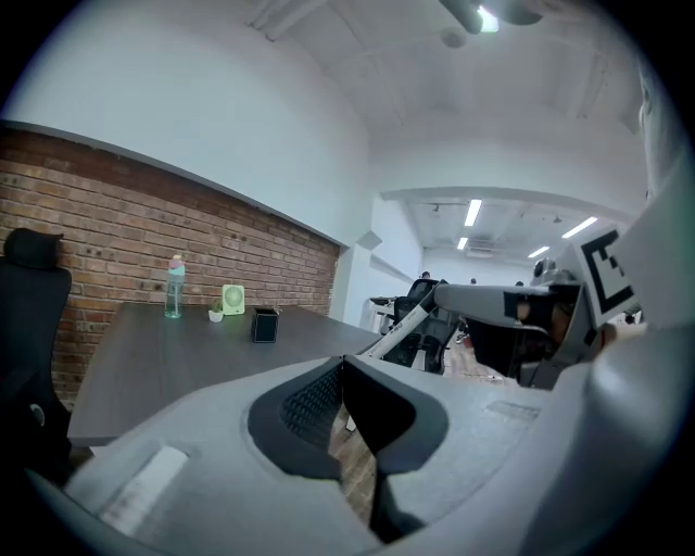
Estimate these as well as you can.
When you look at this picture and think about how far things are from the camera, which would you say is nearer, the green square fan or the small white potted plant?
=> the small white potted plant
